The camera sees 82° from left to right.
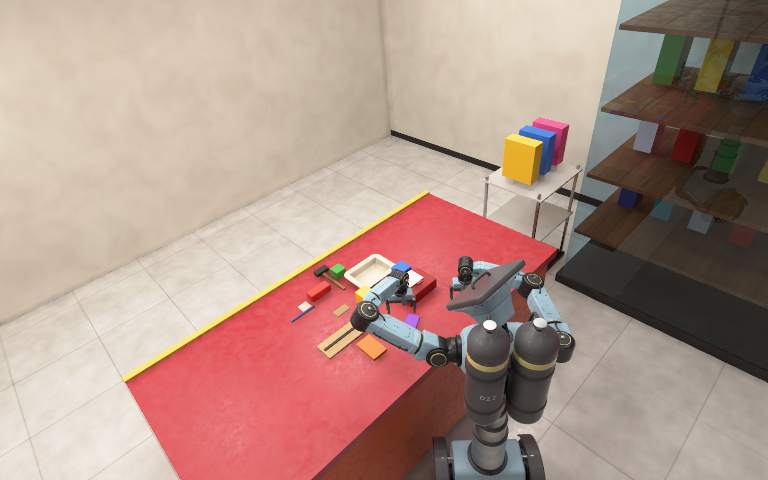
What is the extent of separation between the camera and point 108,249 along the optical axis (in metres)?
4.164

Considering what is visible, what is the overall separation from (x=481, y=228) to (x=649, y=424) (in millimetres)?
1542

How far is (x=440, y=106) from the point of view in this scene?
5326 millimetres

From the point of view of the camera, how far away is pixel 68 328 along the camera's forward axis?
12.125ft

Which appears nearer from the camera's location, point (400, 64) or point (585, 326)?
point (585, 326)

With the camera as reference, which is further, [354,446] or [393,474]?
[393,474]

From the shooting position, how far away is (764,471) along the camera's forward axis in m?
2.373

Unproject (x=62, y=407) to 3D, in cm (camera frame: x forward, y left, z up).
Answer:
(307.7, 225.8, -117.6)

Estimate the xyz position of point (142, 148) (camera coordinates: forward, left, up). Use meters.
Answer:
(4.023, 2.217, 0.840)

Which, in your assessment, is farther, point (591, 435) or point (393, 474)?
point (591, 435)

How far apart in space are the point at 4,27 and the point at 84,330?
2.331 meters

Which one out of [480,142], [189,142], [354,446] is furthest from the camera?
[480,142]

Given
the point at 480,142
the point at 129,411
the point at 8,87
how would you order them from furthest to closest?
the point at 480,142 → the point at 8,87 → the point at 129,411

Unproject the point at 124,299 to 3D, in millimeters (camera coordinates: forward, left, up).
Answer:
(3928, 2326, -533)

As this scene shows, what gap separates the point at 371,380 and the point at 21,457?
2.491 m

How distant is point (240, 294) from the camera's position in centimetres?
385.1

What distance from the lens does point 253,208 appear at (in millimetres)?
4977

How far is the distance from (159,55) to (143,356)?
8.365 feet

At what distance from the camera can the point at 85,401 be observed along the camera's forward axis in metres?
3.101

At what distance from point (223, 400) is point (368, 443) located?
0.702 m

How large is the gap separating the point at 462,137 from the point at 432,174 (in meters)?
0.591

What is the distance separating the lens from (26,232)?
3653mm

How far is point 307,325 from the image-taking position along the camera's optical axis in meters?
2.366
